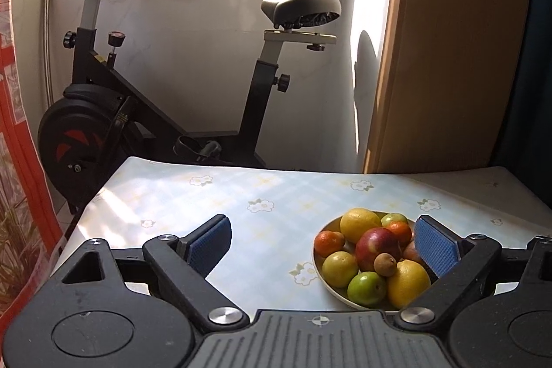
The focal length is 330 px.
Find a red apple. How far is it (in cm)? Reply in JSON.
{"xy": [376, 242], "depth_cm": 38.8}
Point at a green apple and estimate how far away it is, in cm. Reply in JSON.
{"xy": [367, 289], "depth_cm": 34.6}
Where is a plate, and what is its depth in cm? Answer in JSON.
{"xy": [340, 293], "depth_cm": 38.2}
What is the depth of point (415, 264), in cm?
36.6
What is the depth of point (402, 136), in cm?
67.6
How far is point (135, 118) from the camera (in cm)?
88.7
